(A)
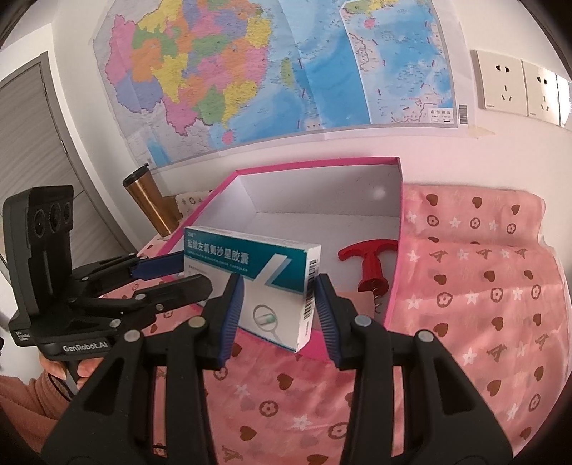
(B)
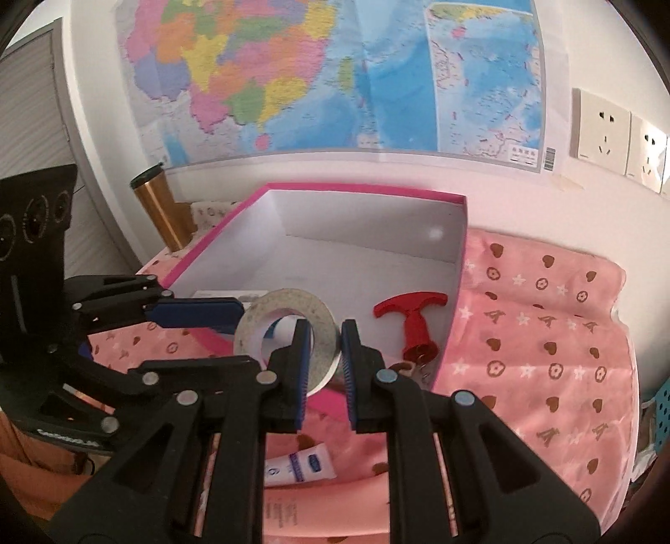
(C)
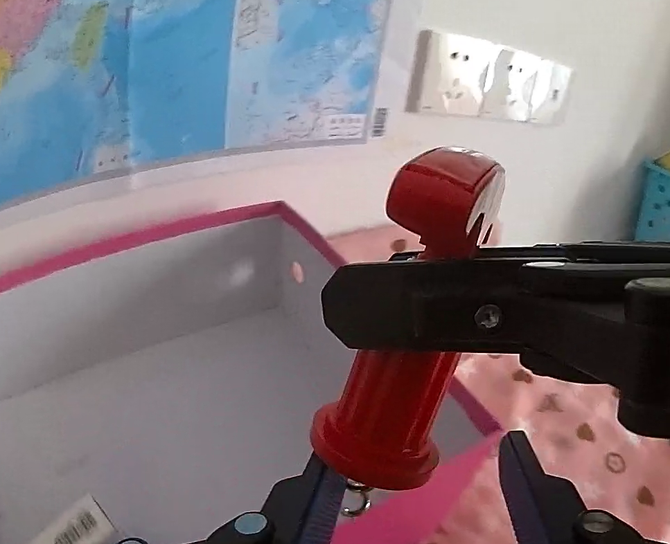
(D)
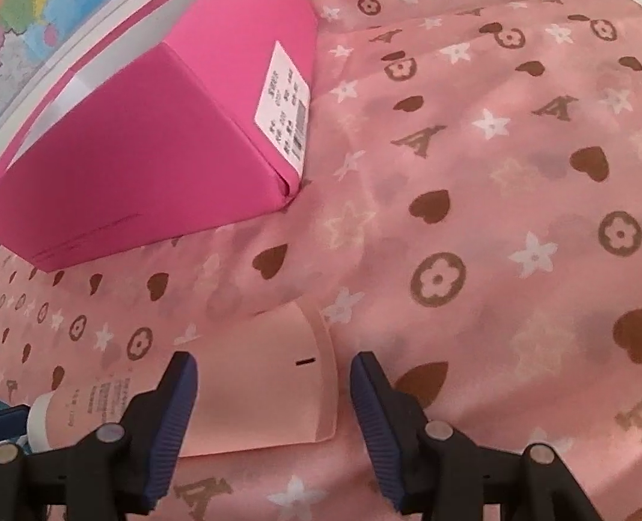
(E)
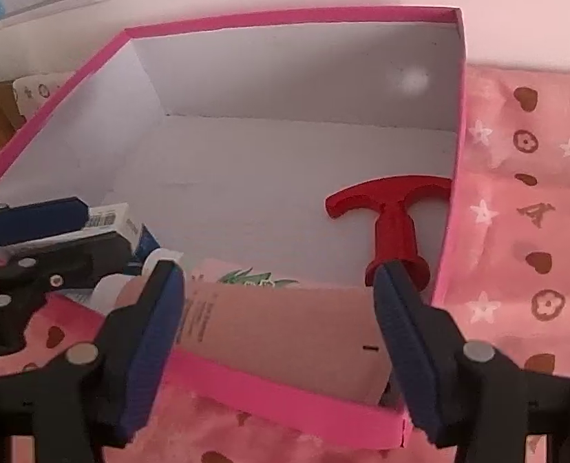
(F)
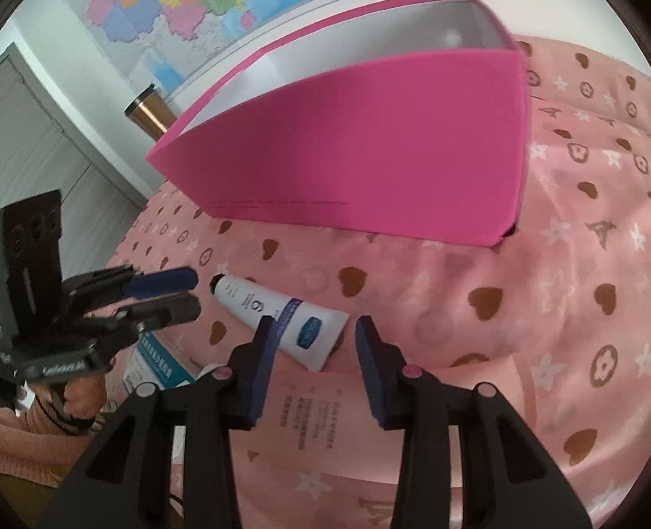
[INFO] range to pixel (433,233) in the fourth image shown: 143mm
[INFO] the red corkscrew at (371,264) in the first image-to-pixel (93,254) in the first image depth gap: 827mm
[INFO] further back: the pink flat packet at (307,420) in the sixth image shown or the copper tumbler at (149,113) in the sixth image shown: The copper tumbler
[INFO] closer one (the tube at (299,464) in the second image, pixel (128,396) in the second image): Pixel (128,396) in the second image
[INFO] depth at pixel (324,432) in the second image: 203mm
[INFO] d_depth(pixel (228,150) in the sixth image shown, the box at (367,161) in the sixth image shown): 30mm
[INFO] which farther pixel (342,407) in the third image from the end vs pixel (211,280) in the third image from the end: Pixel (211,280) in the third image from the end
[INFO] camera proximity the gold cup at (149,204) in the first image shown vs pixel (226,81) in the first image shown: Pixel (226,81) in the first image shown
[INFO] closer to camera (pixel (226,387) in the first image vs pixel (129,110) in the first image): Pixel (226,387) in the first image
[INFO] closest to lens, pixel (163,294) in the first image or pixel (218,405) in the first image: Pixel (163,294) in the first image
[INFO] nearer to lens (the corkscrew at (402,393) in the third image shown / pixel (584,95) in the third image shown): The corkscrew at (402,393) in the third image shown
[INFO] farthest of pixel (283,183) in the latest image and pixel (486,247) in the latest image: Pixel (283,183) in the latest image
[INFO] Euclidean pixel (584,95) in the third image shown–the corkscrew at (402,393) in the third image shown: 576mm
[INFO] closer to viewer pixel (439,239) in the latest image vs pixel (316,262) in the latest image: Pixel (439,239) in the latest image
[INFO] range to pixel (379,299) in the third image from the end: 137mm
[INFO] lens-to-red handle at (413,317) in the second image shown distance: 253mm
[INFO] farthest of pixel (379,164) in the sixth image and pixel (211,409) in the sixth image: Pixel (379,164) in the sixth image
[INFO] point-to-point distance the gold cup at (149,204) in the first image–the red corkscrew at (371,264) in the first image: 522mm
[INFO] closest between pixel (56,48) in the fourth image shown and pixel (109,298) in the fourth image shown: Pixel (109,298) in the fourth image shown
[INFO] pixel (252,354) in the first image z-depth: 231mm
